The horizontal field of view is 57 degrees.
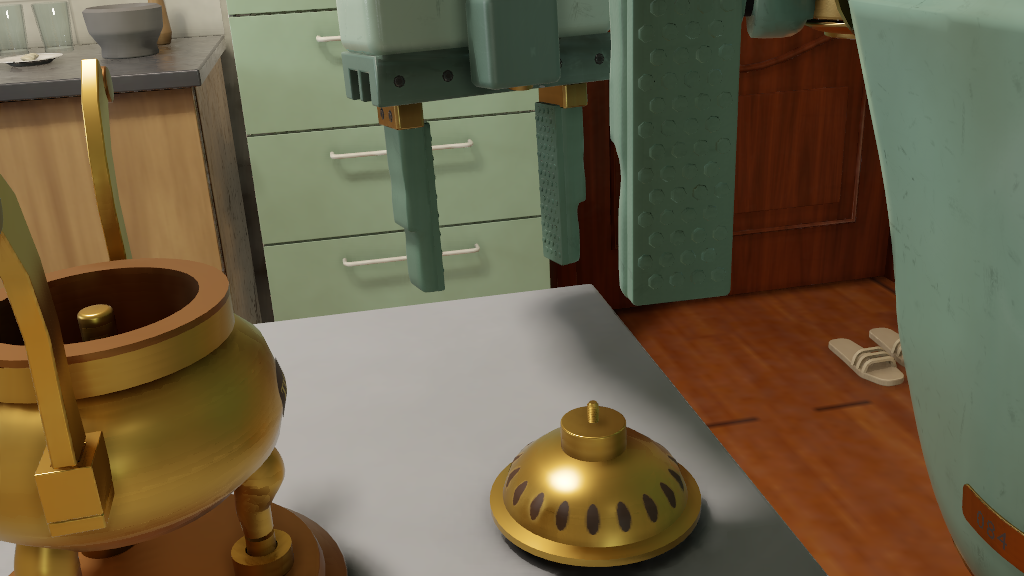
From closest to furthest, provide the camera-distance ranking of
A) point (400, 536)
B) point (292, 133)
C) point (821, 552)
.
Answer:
point (400, 536) → point (821, 552) → point (292, 133)

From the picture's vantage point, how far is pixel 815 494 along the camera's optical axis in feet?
6.06

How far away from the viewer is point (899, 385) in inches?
88.42

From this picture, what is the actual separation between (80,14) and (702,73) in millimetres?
2256

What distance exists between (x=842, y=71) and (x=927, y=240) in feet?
7.40

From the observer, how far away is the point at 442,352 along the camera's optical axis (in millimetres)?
704

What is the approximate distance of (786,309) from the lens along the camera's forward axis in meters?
2.70

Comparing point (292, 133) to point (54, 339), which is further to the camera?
point (292, 133)

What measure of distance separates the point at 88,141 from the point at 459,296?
160.4 centimetres

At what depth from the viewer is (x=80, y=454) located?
322 millimetres

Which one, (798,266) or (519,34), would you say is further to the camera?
(798,266)

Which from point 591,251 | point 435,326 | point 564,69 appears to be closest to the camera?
point 564,69

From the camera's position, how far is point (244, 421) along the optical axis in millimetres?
376

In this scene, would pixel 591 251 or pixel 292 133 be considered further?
pixel 591 251

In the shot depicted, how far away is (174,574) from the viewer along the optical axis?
1.463 ft

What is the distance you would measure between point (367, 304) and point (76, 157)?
0.63 meters

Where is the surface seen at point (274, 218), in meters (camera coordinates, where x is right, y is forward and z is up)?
(-0.479, 1.897, 0.140)

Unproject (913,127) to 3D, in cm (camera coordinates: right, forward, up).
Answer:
(22.3, 52.2, 8.9)

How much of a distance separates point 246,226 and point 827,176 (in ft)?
5.33

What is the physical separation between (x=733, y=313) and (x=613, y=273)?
36.1 cm

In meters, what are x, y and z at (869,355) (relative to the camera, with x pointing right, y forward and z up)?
(0.871, 2.292, -0.164)

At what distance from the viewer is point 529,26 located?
36.7 cm

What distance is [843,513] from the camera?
178.6 cm
